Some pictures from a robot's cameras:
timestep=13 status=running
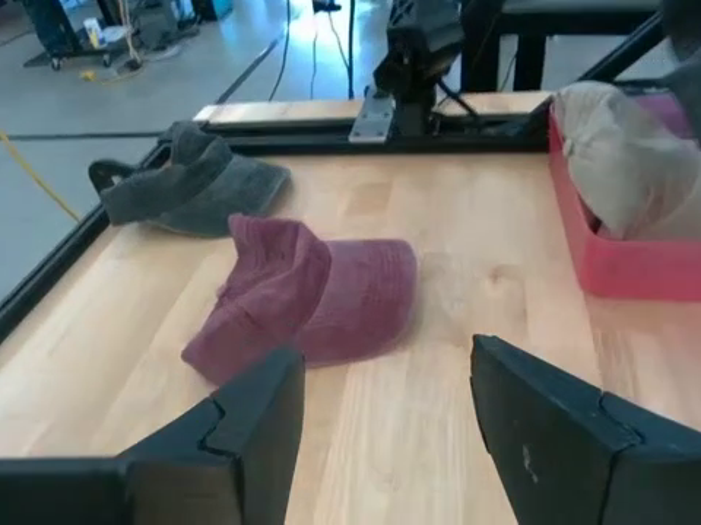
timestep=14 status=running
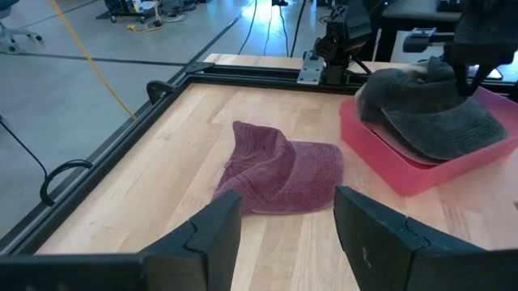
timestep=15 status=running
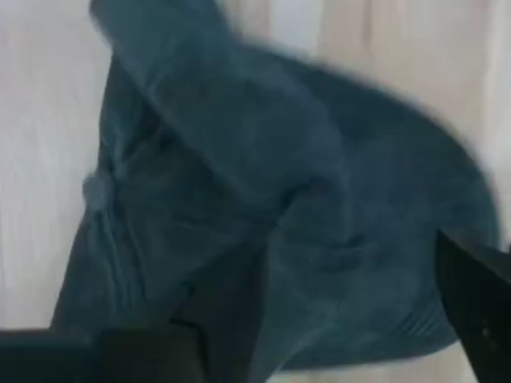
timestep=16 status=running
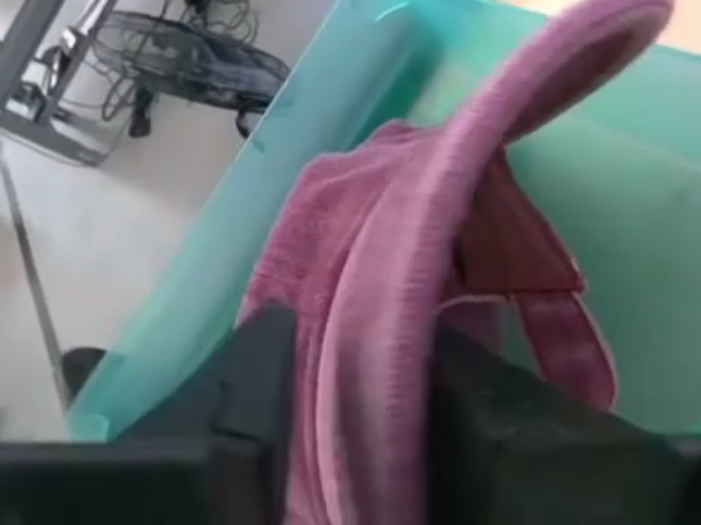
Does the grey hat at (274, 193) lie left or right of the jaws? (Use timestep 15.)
Pretty sure it's left.
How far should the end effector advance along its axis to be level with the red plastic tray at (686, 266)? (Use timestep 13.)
Looks like 24.3 cm.
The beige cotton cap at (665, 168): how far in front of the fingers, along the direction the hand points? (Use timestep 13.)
Estimated 29.2 cm.
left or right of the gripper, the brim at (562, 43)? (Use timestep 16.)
I'm going with right.
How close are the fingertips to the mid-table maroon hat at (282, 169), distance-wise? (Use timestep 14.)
Something like 26.5 cm.
